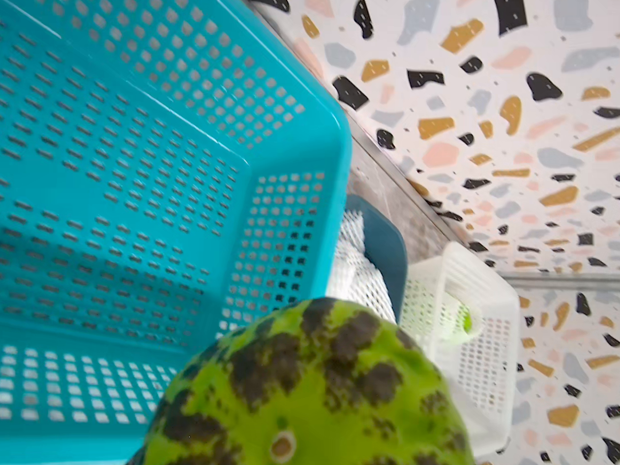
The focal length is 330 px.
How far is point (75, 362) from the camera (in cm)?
21.6
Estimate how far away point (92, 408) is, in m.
0.182
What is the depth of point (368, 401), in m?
0.061
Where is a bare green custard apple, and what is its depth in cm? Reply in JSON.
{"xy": [307, 439], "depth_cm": 5.9}
